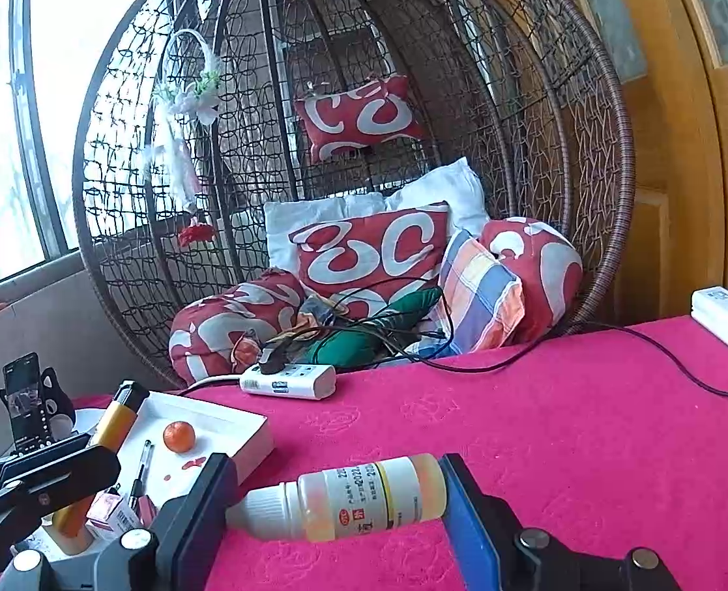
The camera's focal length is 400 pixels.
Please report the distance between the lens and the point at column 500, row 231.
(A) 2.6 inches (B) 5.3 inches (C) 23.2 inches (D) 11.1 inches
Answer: C
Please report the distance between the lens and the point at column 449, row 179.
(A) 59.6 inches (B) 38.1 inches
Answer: B
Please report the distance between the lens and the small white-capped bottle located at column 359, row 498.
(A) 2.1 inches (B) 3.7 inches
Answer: B
